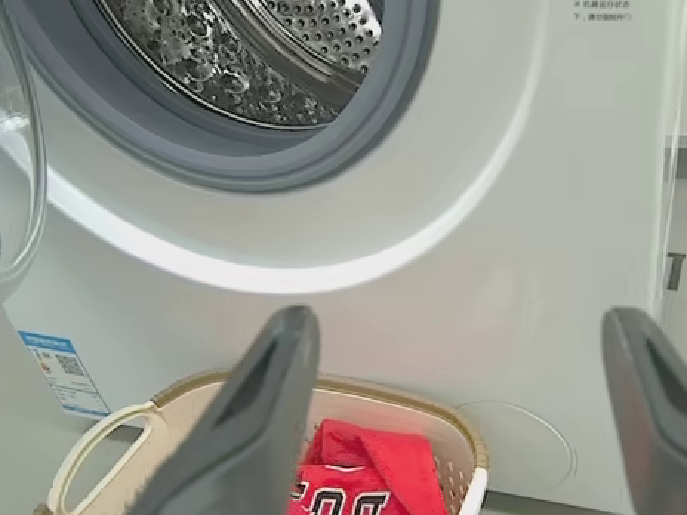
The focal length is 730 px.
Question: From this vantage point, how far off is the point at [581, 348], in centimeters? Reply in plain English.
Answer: The camera sees the point at [581, 348] at a depth of 47.9cm.

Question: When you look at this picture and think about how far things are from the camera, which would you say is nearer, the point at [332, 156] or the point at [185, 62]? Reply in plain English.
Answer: The point at [332, 156] and the point at [185, 62] differ in depth, and the closer of them is the point at [332, 156].

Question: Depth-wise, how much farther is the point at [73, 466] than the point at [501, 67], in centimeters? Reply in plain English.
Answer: The depth of the point at [73, 466] exceeds that of the point at [501, 67] by 11.6cm.

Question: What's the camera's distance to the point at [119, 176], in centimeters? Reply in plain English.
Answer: The range from the camera to the point at [119, 176] is 57.9cm.

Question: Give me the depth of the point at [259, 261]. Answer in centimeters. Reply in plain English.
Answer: From the look of it, the point at [259, 261] is 56.4cm from the camera.

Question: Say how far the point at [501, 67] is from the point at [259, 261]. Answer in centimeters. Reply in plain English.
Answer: The estimated distance from the point at [259, 261] to the point at [501, 67] is 24.0cm.

